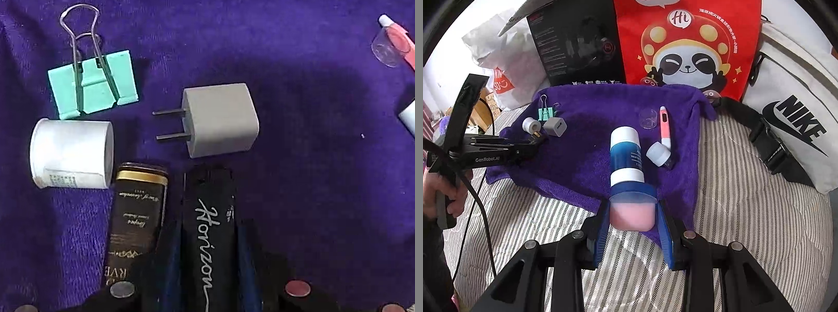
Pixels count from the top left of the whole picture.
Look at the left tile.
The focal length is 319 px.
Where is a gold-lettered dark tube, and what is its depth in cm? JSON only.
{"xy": [137, 210], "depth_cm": 12.5}
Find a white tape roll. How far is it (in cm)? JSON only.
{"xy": [71, 153], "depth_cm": 11.5}
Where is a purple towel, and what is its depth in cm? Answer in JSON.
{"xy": [316, 57], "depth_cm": 19.2}
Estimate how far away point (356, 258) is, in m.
0.14
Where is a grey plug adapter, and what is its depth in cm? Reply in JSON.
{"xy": [220, 120], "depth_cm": 13.2}
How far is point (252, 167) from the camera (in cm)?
15.3
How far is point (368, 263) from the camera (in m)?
0.14
